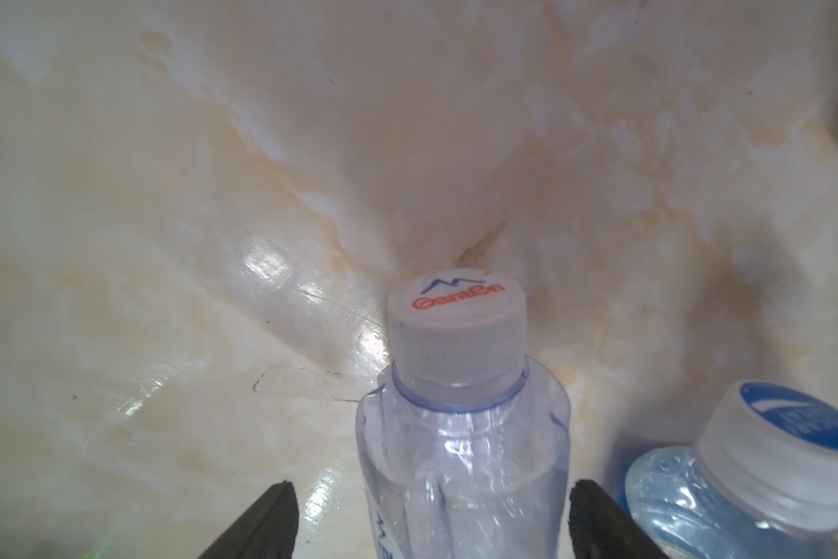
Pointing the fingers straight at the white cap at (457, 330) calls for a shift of 1 cm right and 5 cm up.
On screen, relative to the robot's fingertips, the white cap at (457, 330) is higher.
